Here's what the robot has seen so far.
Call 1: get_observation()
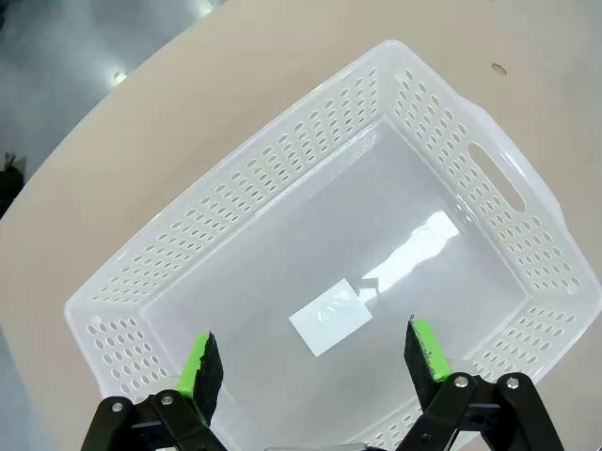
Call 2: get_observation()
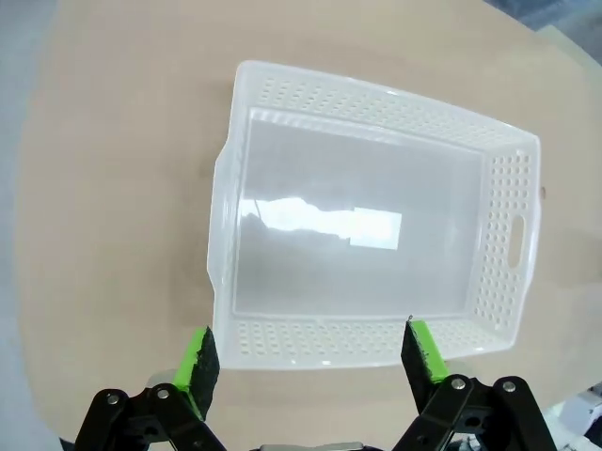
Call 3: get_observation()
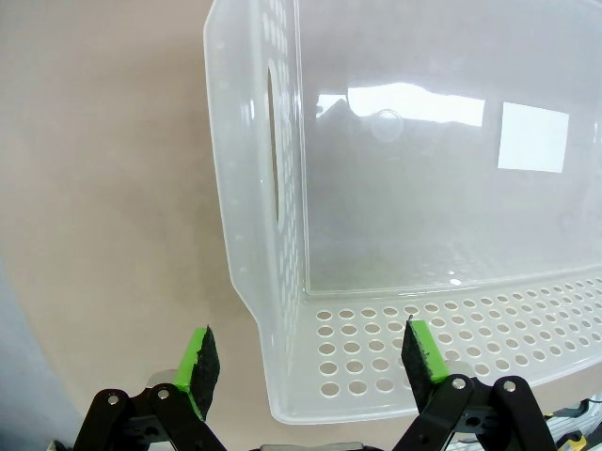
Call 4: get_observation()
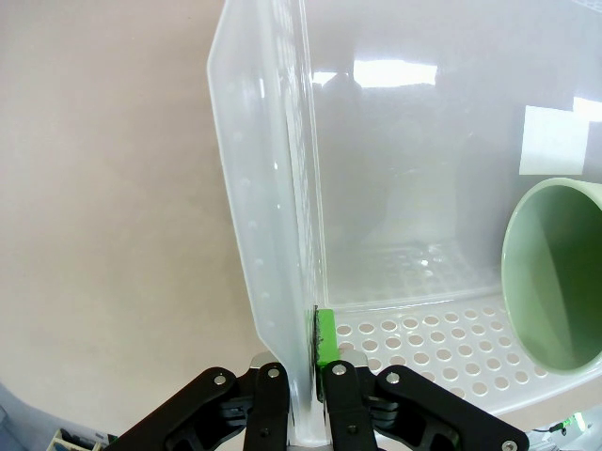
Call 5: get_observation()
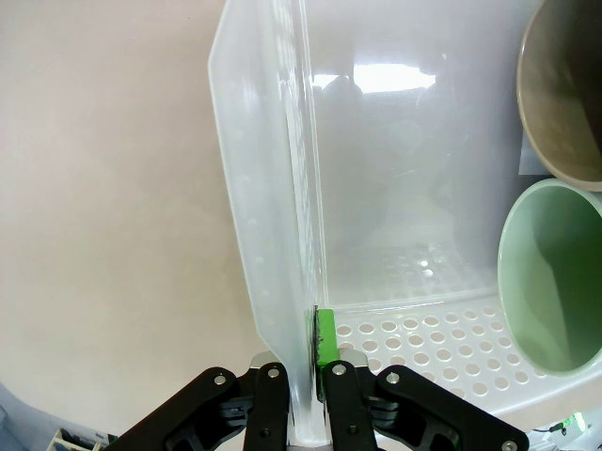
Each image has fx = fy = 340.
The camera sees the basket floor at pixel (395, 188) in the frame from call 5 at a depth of 0.181 meters.
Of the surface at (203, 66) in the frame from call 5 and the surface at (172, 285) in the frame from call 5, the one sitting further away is the surface at (172, 285) in the frame from call 5.
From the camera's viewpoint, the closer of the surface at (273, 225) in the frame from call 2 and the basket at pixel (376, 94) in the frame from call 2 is the basket at pixel (376, 94) in the frame from call 2.
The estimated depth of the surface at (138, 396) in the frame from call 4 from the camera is 0.253 meters.
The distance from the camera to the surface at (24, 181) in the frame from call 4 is 0.167 meters.
